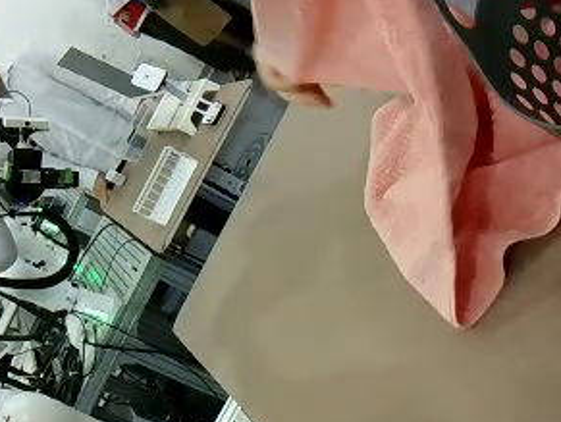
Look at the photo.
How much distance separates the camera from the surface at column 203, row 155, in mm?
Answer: 2131 mm
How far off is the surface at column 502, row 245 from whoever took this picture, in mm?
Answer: 628 mm
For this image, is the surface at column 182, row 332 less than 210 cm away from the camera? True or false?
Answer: true
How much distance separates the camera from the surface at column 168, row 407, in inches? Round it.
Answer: 97 in
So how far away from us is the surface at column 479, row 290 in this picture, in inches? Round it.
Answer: 25 in
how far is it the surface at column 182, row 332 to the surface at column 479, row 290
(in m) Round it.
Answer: 0.68 m
